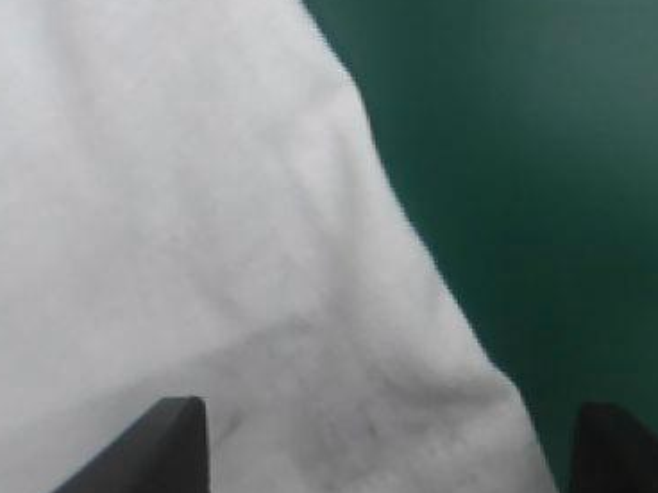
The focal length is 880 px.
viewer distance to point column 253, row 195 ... 0.136 metres
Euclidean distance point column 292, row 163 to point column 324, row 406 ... 0.040 metres
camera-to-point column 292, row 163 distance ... 0.134 metres
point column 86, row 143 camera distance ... 0.136 metres
